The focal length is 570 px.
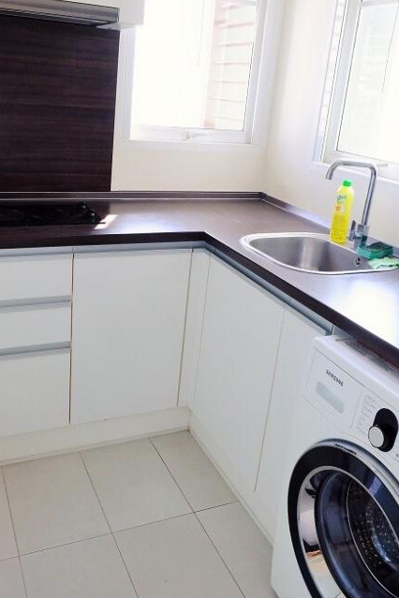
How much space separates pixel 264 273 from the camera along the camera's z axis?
5.67 feet

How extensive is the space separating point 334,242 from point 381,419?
1.03 m

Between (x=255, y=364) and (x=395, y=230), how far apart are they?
713mm

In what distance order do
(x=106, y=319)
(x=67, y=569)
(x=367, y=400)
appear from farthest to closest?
(x=106, y=319), (x=67, y=569), (x=367, y=400)

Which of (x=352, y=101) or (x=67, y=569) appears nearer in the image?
(x=67, y=569)

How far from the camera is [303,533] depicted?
1.51 metres

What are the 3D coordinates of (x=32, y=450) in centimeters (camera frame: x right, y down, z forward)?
(-63, 57, 218)

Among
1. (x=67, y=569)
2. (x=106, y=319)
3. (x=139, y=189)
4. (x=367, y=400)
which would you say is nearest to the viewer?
(x=367, y=400)

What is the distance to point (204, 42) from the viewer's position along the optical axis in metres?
2.49

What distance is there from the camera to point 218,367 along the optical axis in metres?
2.10

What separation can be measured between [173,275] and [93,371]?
460 millimetres

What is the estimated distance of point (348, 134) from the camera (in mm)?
2364

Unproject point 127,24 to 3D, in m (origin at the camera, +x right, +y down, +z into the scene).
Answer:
(-0.25, -0.97, 1.99)

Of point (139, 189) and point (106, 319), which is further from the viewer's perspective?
point (139, 189)

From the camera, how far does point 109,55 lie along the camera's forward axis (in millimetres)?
2249

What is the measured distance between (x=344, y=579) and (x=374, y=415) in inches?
18.7

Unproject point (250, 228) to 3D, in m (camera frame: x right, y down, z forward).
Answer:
(0.20, -0.27, 2.21)

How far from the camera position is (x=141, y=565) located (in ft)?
5.86

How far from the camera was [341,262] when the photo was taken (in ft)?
6.90

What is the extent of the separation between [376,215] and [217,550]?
50.9 inches

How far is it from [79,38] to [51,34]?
11 cm

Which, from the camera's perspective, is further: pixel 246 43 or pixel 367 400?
pixel 246 43

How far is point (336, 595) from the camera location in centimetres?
143
